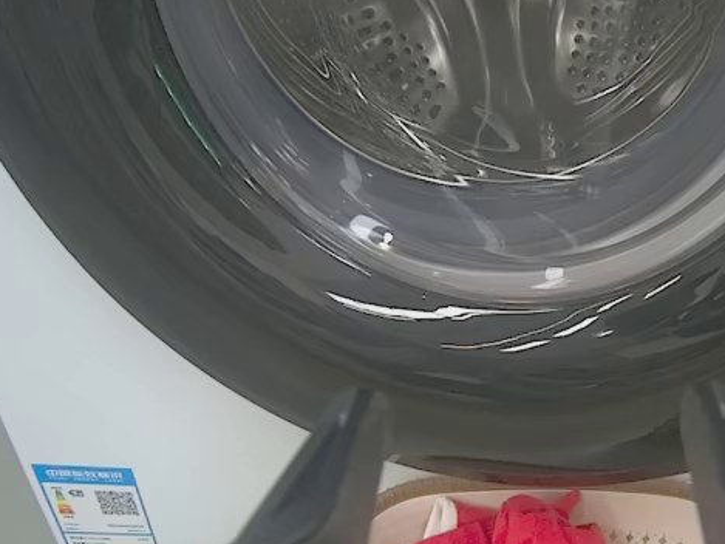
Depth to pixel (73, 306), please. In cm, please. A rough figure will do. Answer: 49 cm
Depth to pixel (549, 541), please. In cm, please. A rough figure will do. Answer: 45 cm
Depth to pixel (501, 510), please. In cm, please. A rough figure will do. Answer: 47 cm
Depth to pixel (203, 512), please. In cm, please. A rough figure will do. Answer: 56 cm
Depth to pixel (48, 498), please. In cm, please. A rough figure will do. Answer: 57 cm
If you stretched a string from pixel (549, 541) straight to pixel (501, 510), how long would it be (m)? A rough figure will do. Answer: 0.04 m
